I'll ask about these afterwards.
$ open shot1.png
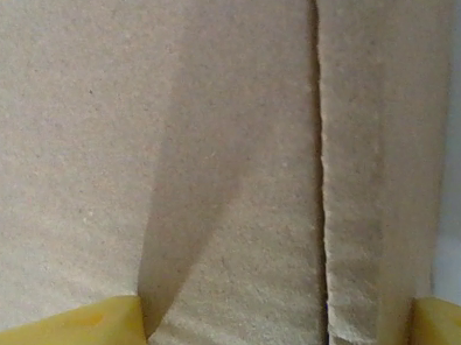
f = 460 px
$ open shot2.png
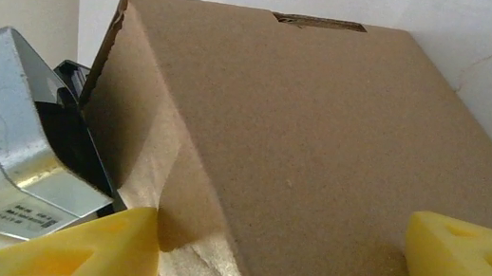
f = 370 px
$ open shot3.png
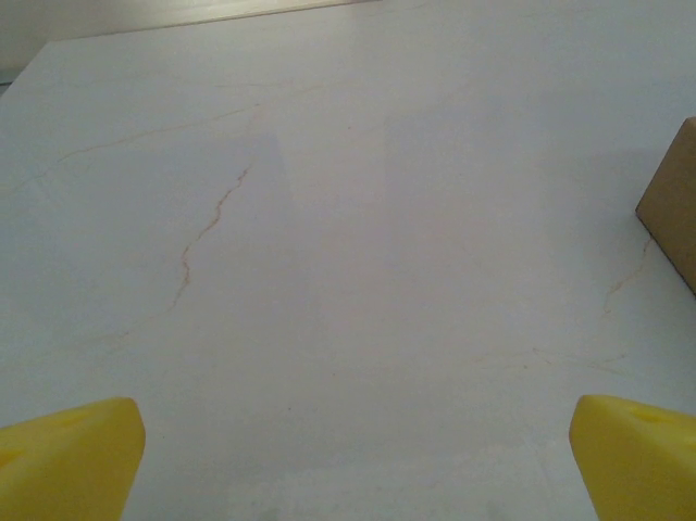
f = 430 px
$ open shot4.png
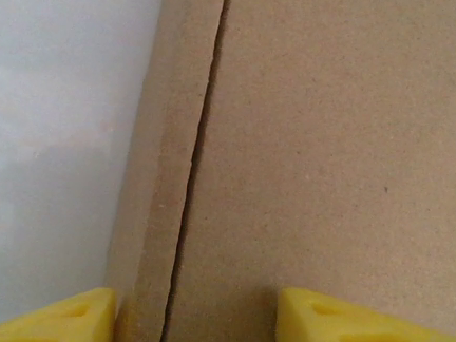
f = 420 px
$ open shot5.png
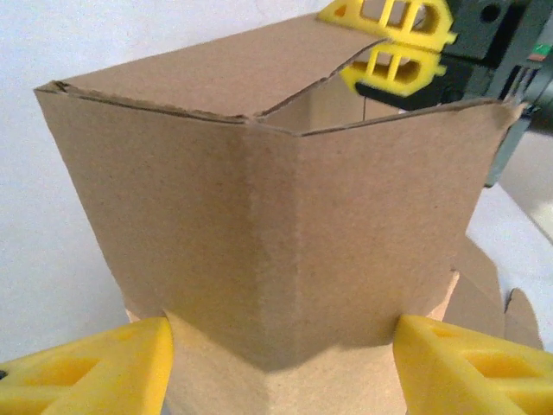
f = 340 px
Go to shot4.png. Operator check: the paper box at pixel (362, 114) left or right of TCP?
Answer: Right
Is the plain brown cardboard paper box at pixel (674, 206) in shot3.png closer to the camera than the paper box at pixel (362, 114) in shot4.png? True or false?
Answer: False
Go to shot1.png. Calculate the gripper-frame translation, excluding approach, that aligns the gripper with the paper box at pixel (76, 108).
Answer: Left: 0.040 m; up: 0.040 m
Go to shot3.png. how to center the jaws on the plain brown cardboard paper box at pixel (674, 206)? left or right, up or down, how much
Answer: Right: 0.131 m; up: 0.017 m
